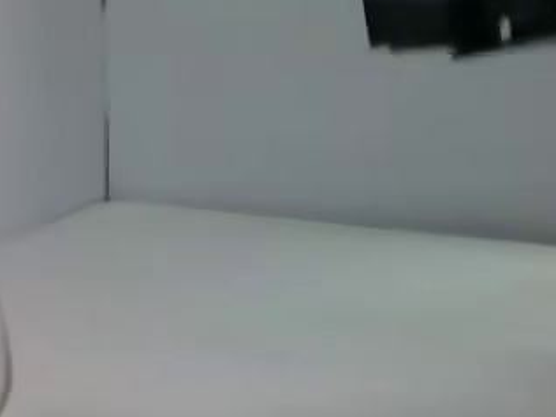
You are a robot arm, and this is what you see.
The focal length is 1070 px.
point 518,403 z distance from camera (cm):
50
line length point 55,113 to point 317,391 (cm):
39
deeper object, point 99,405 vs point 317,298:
point 317,298
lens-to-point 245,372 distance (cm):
53
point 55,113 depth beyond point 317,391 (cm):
30
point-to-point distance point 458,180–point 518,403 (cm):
34
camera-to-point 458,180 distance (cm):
82
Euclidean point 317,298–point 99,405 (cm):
19
